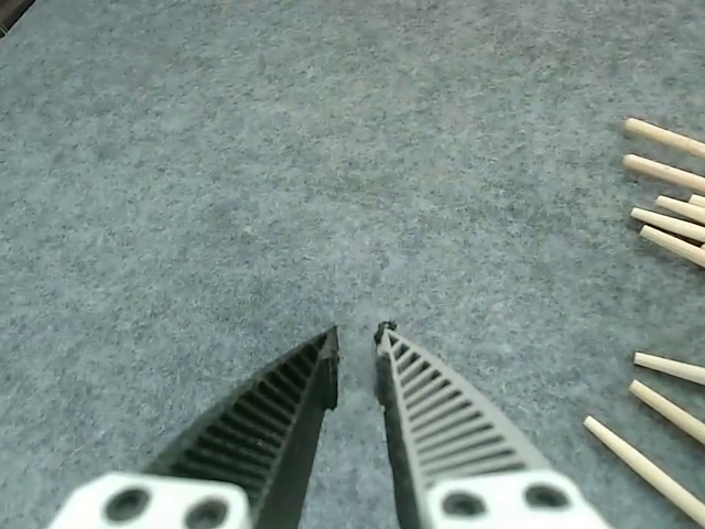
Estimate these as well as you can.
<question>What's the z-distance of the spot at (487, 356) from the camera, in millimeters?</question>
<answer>193 millimeters</answer>
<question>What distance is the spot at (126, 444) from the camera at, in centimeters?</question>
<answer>21.2 centimeters</answer>
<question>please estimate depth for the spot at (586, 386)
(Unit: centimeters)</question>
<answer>18.0 centimeters</answer>
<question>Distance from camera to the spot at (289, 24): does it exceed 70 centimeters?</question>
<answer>no</answer>
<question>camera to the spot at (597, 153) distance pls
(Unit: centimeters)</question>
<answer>22.3 centimeters</answer>
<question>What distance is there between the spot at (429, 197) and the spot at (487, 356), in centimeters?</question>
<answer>8.0 centimeters</answer>
